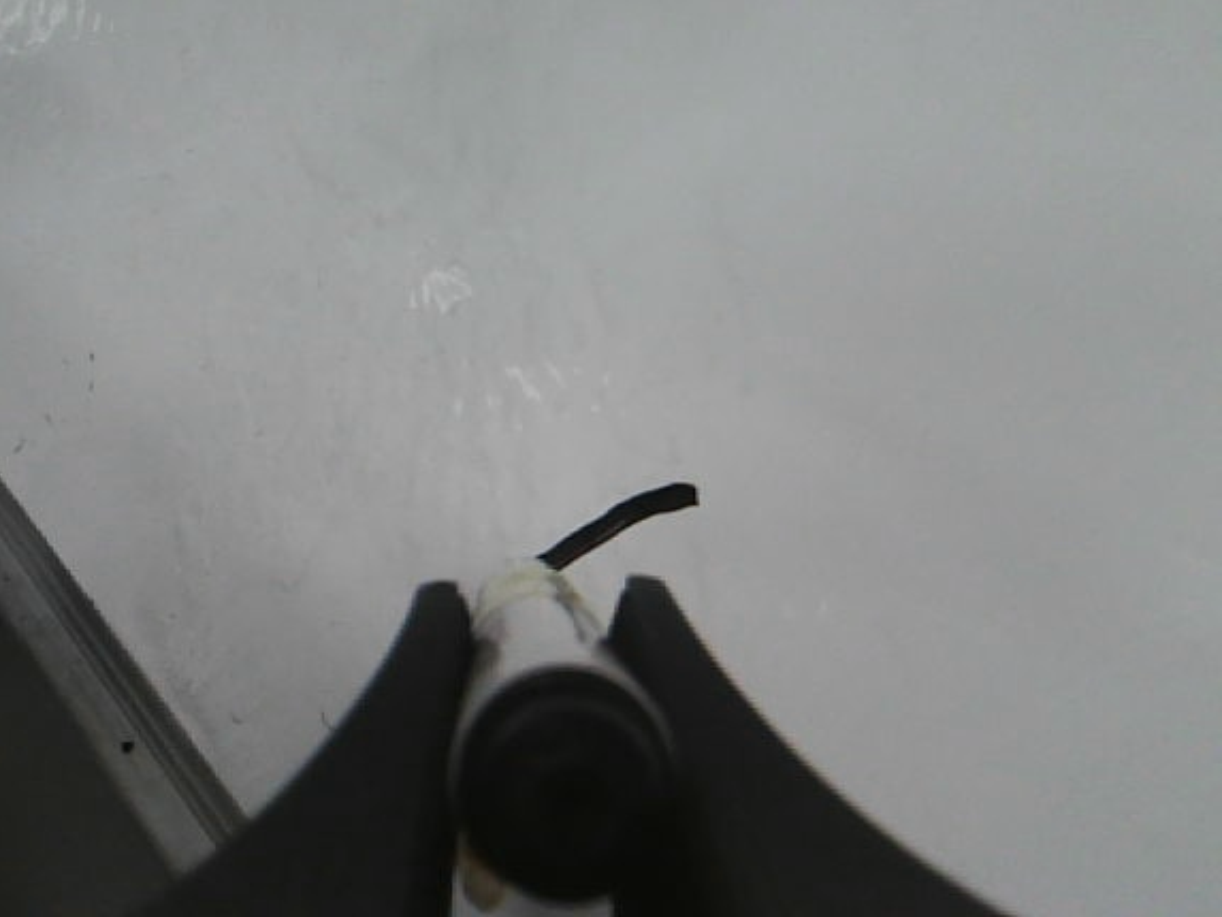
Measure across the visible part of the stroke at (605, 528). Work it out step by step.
Real span ≈ 3.3 cm
Endpoints: (538, 560), (697, 486)
Apparent span = √((697 - 538)² + (560 - 486)²) = 175 px
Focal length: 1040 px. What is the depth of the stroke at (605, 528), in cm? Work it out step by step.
Distance from the camera = focal length × real span / apparent span = 1040 × 3.3 / 175 = 19.6 cm
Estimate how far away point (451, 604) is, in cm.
10.7
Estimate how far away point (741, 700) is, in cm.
8.8
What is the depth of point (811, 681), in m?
0.169
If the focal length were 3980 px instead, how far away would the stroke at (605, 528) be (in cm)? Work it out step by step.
Distance from the camera = focal length × real span / apparent span = 3980 × 3.3 / 175 = 75.1 cm
